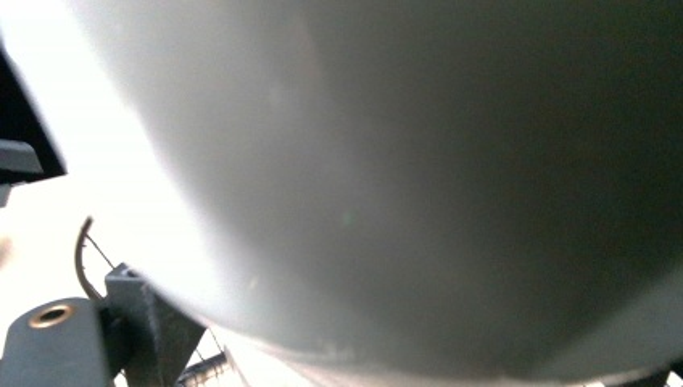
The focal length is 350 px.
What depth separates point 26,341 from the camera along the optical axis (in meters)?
0.057

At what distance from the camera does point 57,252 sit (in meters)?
0.330

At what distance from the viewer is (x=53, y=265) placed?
317mm

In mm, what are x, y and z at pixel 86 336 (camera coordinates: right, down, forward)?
(-43, 24, 58)

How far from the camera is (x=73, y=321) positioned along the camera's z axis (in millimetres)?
61

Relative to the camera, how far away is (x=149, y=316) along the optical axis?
6.7cm

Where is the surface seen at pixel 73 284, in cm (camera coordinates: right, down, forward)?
(-23.1, 7.9, 30.0)

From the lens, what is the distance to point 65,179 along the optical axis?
420mm

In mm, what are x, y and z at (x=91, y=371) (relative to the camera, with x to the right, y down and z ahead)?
(-37, 27, 52)

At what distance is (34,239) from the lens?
342 mm

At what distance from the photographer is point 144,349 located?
69 mm

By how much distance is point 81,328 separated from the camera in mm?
59
